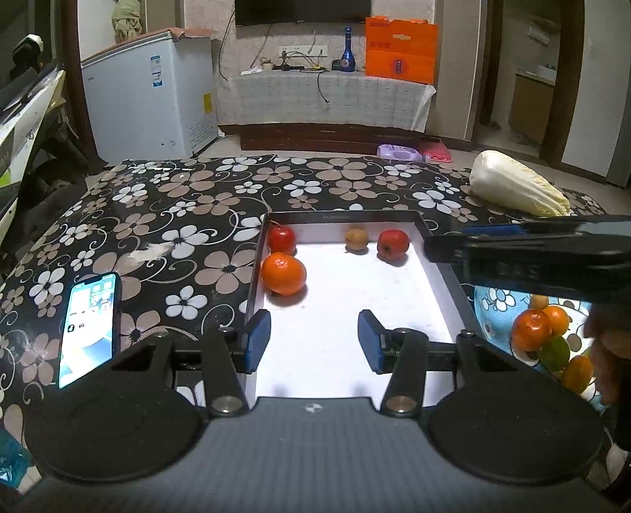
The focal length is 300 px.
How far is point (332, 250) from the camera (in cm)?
32.9
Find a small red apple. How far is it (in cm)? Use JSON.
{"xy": [393, 244], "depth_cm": 30.0}
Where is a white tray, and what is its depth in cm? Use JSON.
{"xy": [314, 355], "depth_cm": 22.5}
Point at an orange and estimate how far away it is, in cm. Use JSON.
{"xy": [283, 273], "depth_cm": 25.5}
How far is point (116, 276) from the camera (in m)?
0.28
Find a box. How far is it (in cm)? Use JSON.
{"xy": [399, 47], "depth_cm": 132.5}
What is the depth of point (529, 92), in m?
2.23
